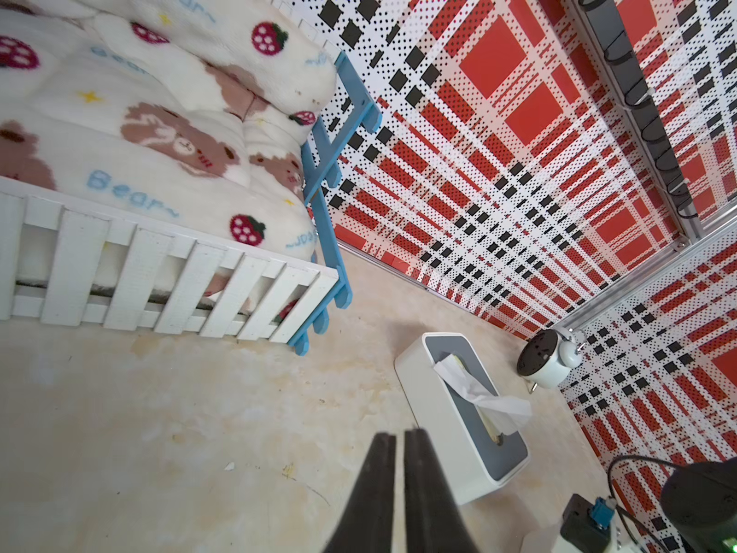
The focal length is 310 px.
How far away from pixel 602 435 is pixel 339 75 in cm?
91.6

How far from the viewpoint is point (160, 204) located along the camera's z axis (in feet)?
0.778

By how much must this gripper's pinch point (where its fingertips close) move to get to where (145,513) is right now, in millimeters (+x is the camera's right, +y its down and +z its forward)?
(-144, 85, 108)

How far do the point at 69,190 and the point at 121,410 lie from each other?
13.7 centimetres

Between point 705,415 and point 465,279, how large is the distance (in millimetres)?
555

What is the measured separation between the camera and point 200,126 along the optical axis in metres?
0.309

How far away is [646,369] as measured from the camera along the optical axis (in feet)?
2.257

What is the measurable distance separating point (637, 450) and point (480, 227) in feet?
1.973

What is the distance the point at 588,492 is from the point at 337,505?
546 millimetres

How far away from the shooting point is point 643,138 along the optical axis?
1.505ft

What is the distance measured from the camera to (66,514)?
0.186 meters

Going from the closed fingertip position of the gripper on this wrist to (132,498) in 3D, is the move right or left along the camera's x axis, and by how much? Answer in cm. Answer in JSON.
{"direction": "left", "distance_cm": 15.1}

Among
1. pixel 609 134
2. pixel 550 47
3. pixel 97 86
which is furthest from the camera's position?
pixel 609 134

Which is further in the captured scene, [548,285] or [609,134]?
[548,285]

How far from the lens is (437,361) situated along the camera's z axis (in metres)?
0.392

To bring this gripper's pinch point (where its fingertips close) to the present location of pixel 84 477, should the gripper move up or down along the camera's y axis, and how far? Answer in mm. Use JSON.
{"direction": "down", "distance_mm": 60}

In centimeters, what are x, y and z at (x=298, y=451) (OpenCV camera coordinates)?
(-6.0, 14.3, 28.0)

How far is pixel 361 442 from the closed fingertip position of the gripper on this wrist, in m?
0.254

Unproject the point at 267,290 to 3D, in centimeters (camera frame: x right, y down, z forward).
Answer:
(-8.4, 1.1, 27.5)

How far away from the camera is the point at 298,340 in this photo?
1.089ft

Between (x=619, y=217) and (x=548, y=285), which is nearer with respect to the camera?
(x=619, y=217)

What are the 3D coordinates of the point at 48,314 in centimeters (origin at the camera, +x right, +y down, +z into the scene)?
(-21.0, 2.3, 22.6)

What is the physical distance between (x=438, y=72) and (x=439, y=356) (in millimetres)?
364

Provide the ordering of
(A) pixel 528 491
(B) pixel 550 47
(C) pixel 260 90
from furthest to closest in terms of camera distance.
(A) pixel 528 491
(B) pixel 550 47
(C) pixel 260 90

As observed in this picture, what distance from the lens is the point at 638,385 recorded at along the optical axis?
0.691 m

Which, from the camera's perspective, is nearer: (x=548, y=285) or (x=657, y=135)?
(x=657, y=135)

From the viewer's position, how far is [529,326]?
2.785 feet
